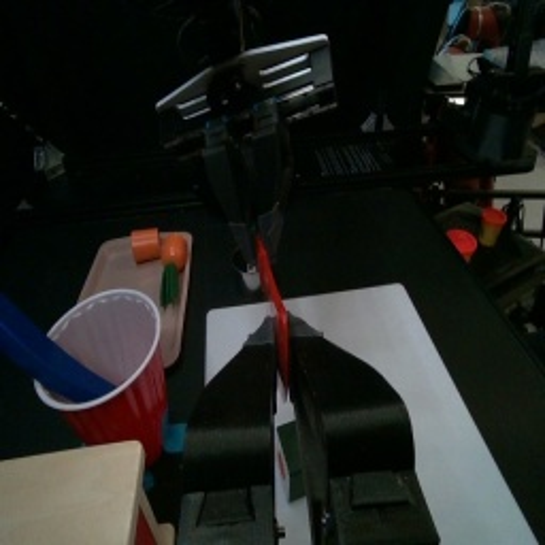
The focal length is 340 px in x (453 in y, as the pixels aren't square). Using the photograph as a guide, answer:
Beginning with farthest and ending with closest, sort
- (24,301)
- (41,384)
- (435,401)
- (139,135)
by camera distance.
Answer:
1. (139,135)
2. (24,301)
3. (435,401)
4. (41,384)

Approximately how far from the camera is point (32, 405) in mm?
405

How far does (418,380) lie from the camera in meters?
0.39

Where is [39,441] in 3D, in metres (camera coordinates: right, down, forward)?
(-0.267, 0.143, 0.376)

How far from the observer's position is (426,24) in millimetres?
692

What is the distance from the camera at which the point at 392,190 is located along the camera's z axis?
671 millimetres

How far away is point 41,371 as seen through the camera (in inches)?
10.40

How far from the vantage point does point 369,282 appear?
0.51 meters

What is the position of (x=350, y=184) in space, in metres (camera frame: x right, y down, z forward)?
(0.159, -0.141, 0.691)

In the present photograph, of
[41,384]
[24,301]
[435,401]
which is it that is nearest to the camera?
[41,384]

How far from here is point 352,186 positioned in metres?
0.69

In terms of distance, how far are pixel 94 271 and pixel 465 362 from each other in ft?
1.84

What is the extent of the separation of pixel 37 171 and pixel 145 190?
0.26 meters

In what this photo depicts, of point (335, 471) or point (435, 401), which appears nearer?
point (335, 471)

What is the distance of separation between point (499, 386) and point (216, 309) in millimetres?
368

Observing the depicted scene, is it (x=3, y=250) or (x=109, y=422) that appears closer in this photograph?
(x=109, y=422)

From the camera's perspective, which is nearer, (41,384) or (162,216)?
(41,384)

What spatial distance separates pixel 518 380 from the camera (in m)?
0.39

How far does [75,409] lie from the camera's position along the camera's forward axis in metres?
0.26

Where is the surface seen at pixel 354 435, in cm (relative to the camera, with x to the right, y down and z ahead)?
(1.7, 2.6, 7.2)

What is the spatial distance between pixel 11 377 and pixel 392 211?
629mm

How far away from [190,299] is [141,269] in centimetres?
11.9

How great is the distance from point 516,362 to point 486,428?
95 millimetres
